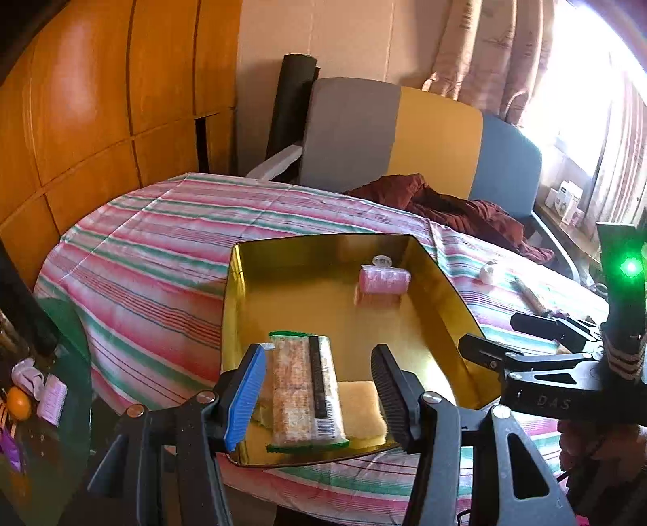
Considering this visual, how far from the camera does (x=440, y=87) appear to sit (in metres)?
0.80

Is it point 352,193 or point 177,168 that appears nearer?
point 352,193

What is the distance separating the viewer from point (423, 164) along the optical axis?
0.87 meters

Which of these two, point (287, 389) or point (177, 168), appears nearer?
point (287, 389)

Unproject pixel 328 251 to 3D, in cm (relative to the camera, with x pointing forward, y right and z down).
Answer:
(36.4, 1.5, -4.6)

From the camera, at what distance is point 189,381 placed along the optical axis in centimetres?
22.7

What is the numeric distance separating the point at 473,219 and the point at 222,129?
1214 millimetres

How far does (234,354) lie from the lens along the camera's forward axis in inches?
9.73

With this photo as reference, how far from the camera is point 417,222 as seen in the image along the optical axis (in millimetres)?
510

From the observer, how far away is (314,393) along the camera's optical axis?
17.4 centimetres

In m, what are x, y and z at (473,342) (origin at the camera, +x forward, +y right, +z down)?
(0.144, 0.107, 0.041)

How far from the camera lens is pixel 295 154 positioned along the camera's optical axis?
91.3 cm

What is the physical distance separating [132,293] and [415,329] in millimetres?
416

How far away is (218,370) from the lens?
24.2 centimetres

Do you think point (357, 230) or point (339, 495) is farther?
point (357, 230)

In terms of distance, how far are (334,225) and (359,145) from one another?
0.65 metres

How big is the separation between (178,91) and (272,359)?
1095 millimetres

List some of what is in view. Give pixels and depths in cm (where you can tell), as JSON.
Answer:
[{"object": "striped tablecloth", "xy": [154, 251], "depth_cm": 38.0}, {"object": "glass side table", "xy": [72, 361]}, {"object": "yellow sponge", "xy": [362, 409], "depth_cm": 18.4}, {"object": "gold tray", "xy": [441, 291], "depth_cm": 30.9}, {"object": "cracker packet", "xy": [303, 389], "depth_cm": 17.6}, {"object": "pink hair roller", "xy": [384, 281], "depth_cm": 31.9}]
